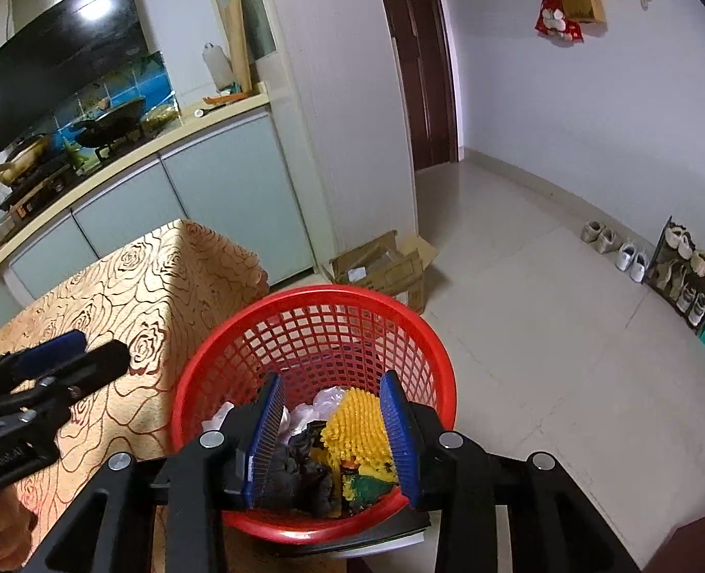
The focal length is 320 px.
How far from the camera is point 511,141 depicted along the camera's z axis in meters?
1.659

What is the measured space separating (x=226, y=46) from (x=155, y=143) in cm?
69.6

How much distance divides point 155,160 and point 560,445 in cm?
147.0

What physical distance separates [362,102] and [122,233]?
2.815 feet

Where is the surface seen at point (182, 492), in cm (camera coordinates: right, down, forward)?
(-3.7, 4.5, 5.2)

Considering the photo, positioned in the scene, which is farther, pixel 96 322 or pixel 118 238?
pixel 118 238

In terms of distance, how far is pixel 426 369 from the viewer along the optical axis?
0.225 meters

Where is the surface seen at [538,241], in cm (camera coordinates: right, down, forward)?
(88.4, -22.2, 130.8)

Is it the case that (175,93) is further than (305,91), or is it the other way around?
(175,93)

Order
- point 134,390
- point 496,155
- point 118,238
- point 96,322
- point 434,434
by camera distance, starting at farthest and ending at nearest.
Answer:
point 496,155
point 118,238
point 96,322
point 134,390
point 434,434

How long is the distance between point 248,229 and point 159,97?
2.721 feet

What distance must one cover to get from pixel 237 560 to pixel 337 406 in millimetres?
173

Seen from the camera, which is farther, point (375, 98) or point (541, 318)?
point (541, 318)

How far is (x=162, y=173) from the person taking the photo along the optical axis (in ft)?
2.699

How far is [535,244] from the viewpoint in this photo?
51.08 inches

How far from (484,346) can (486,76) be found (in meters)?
1.651

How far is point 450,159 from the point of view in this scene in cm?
207.9

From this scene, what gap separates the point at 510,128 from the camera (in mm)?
1610

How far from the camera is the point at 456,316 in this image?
42.61 inches

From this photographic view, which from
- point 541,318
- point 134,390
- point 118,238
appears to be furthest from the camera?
point 541,318

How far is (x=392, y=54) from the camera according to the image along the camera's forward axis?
27.46 inches

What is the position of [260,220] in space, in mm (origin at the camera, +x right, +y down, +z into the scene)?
(-329, -239, 1095)

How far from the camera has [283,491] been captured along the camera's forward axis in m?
0.199
